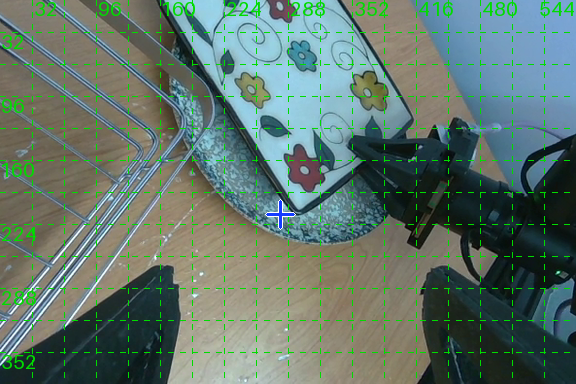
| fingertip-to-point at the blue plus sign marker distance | 23 cm |
